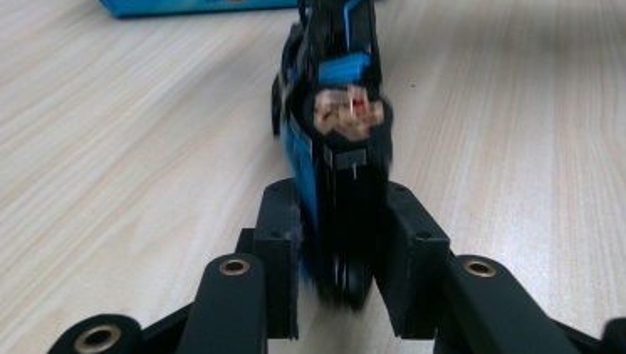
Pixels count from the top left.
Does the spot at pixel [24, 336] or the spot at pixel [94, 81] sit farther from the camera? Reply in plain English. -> Of the spot at pixel [24, 336] and the spot at pixel [94, 81], the one with the larger depth is the spot at pixel [94, 81].
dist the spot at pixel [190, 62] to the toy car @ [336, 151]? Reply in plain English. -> The Euclidean distance from the spot at pixel [190, 62] to the toy car @ [336, 151] measures 180 millimeters.
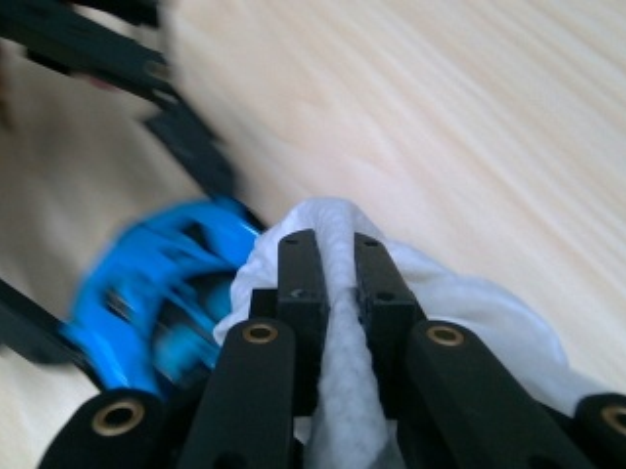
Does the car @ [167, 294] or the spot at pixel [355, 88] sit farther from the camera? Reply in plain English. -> Of the car @ [167, 294] and the spot at pixel [355, 88], the one with the larger depth is the spot at pixel [355, 88].
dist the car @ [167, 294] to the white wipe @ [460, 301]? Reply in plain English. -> The Euclidean distance from the car @ [167, 294] to the white wipe @ [460, 301] measures 79 millimeters.
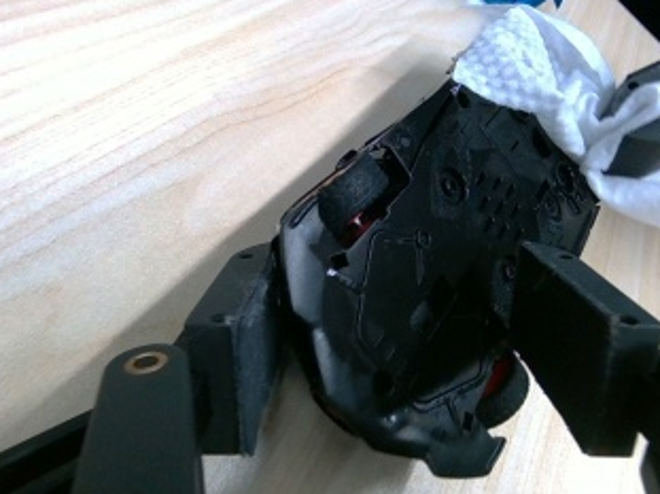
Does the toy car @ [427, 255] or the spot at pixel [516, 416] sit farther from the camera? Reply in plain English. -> Of the toy car @ [427, 255] and the spot at pixel [516, 416], the one with the larger depth is the spot at pixel [516, 416].
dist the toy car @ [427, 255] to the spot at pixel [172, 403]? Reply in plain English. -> The Euclidean distance from the toy car @ [427, 255] to the spot at pixel [172, 403] measures 53 millimeters.
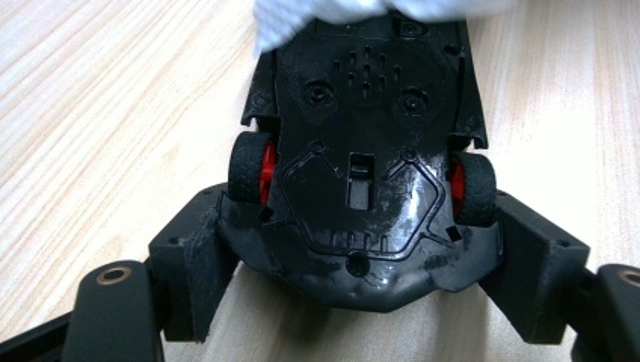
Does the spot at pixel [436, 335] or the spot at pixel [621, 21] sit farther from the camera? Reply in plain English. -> Of the spot at pixel [436, 335] and the spot at pixel [621, 21], the one with the larger depth is the spot at pixel [621, 21].
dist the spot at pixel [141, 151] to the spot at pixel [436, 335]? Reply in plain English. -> The Euclidean distance from the spot at pixel [141, 151] to the spot at pixel [436, 335] measures 128 millimeters.
